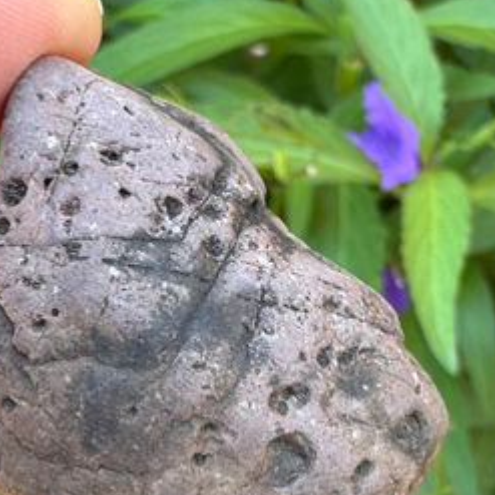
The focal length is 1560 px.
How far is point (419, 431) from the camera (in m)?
0.31
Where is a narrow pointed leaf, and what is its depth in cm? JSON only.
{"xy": [389, 37], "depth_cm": 33.9}
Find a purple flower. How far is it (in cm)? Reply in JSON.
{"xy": [387, 139], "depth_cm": 36.5}
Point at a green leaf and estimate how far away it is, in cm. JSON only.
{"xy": [199, 37], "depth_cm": 36.0}
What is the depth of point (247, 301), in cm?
30.1
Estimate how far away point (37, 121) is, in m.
0.30
